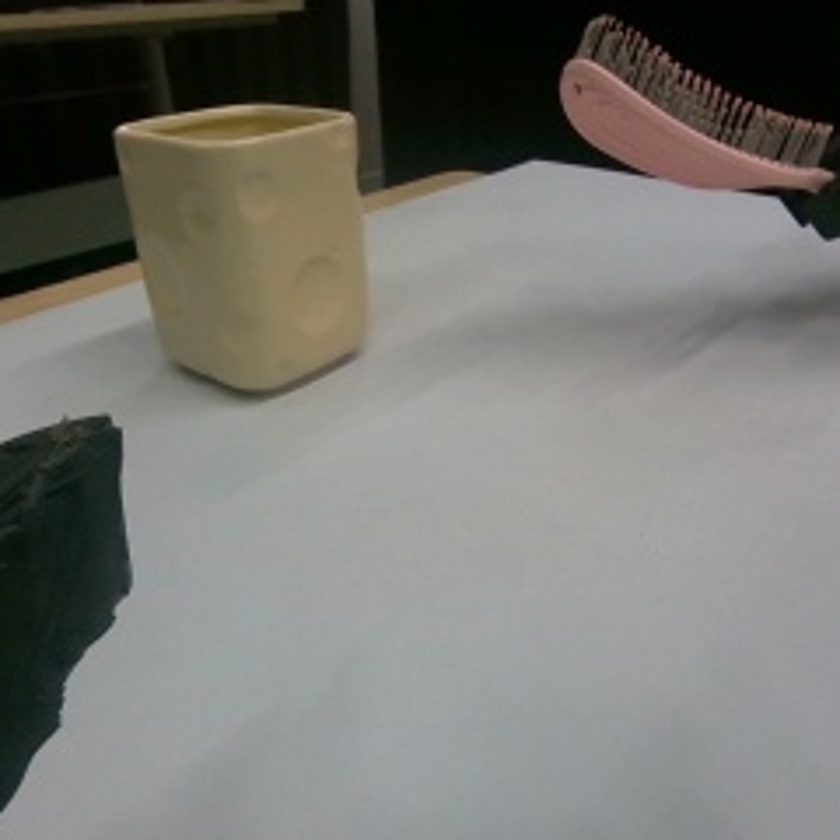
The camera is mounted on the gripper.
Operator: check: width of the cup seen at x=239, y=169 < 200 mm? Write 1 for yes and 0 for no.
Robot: 1
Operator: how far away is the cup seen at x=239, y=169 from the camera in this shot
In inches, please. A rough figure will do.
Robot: 11 in
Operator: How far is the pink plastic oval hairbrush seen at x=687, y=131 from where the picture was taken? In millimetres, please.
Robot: 319 mm
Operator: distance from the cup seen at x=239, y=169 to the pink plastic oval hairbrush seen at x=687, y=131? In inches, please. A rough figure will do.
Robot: 7 in
